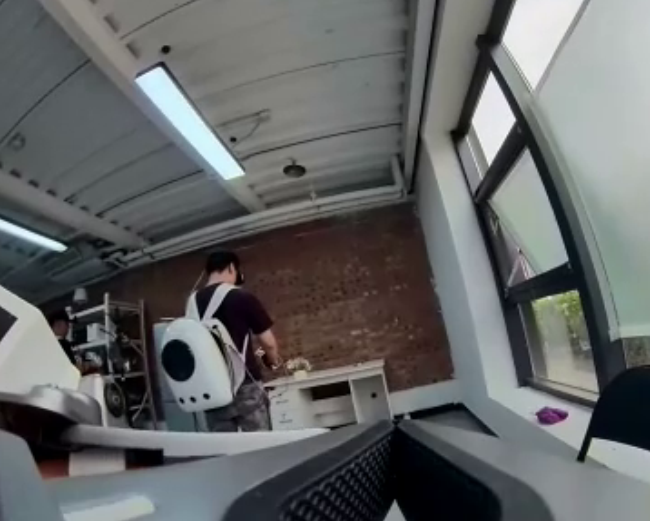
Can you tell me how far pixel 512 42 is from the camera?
41.65 inches

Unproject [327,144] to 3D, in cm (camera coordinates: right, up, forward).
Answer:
(-0.5, 108.3, 254.4)

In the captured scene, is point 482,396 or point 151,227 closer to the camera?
point 482,396

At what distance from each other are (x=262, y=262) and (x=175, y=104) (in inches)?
77.84

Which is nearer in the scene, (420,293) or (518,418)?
(518,418)

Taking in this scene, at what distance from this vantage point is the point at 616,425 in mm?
315

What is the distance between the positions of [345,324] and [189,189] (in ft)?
7.07

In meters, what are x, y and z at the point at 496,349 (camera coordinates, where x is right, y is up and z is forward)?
(1.138, -0.602, 1.551)

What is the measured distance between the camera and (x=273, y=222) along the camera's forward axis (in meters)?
3.15

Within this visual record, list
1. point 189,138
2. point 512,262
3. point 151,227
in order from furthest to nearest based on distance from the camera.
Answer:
point 151,227 → point 189,138 → point 512,262

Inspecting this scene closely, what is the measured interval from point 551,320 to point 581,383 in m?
0.43

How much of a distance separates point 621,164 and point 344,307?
2621 millimetres

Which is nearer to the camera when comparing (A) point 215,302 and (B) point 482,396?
(A) point 215,302

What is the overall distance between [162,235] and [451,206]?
3522 mm

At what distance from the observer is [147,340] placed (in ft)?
11.02

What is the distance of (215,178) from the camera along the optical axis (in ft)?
8.19

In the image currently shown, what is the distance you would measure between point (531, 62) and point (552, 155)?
20.66 inches

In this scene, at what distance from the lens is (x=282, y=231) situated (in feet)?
10.81

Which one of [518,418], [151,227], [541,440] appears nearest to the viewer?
[541,440]

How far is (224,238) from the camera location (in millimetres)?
3312

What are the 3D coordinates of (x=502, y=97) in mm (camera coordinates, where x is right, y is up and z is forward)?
(1022, 1058, 1356)

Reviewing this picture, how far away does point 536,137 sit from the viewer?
96.6 centimetres

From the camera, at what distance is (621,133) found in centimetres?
55.4
